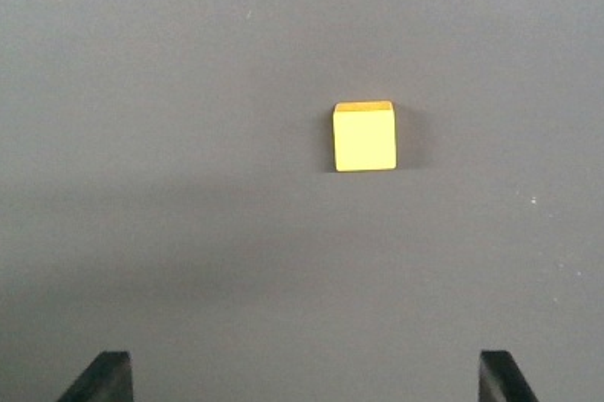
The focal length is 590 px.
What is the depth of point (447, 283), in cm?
57.3
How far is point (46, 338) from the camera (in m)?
0.609
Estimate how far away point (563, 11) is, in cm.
50.8
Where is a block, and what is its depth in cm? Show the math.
Position in the image: (363, 135)
Edges: (334, 138), (396, 134)
Size in pixels = sqrt((396 - 334)^2 + (138 - 134)^2) = 62 px
Actual size ≈ 5.2 cm
Distance from the camera = focal length * actual size / size in pixels = 590 * 5.2 / 62 = 49.5 cm
